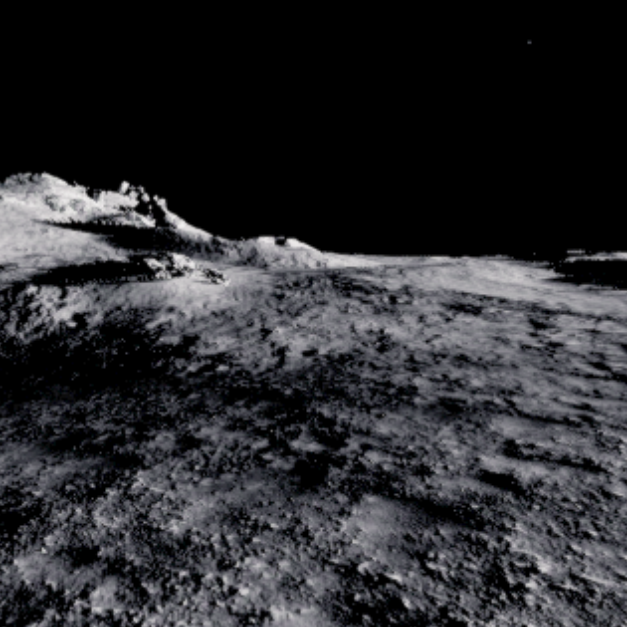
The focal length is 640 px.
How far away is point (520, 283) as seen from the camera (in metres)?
49.3

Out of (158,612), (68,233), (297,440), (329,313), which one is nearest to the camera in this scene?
(158,612)

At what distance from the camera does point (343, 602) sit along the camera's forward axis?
154 inches

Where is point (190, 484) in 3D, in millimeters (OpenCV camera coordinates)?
(-1343, 1854, 6564)

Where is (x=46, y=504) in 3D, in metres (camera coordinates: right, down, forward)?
(-2.72, 1.94, 5.98)

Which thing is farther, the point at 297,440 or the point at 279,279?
the point at 279,279

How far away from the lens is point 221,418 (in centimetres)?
1017

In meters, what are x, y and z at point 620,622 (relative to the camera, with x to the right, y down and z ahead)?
(1.78, 1.83, 3.76)

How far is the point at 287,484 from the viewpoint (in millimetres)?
6454

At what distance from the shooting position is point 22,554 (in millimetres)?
4690

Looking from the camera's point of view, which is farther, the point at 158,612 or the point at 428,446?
the point at 428,446

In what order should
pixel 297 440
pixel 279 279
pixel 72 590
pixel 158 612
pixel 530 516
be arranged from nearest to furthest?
pixel 158 612 → pixel 72 590 → pixel 530 516 → pixel 297 440 → pixel 279 279

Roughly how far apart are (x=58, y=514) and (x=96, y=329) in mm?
21987

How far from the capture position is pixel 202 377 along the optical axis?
1503 cm

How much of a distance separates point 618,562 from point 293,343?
16248mm

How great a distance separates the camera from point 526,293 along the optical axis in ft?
130

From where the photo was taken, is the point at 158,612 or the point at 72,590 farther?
the point at 72,590

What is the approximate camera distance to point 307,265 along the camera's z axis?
64117 millimetres

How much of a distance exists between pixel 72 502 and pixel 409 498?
11.0 ft

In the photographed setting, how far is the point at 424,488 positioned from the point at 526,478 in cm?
108

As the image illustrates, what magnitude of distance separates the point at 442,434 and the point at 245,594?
192 inches

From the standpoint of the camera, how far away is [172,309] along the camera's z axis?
29.2m

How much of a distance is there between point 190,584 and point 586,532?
317cm
